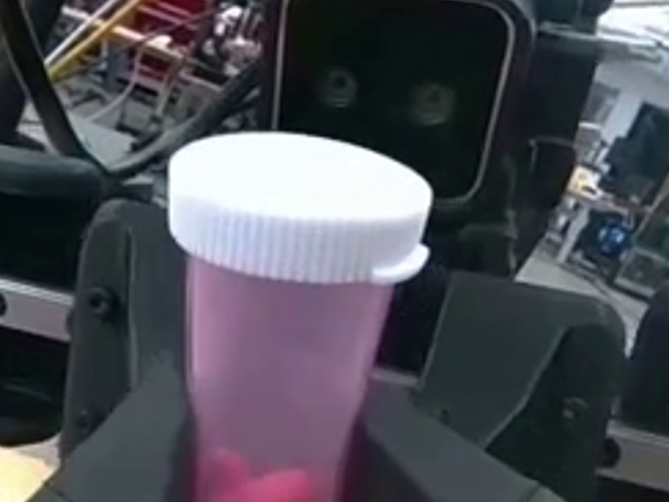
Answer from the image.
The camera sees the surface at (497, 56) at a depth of 17 centimetres.
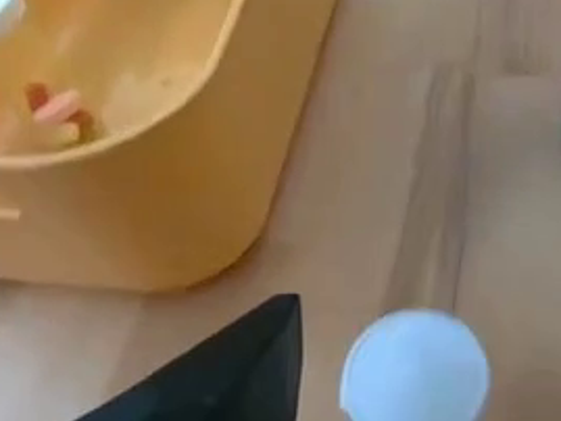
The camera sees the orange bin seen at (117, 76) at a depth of 28 centimetres.
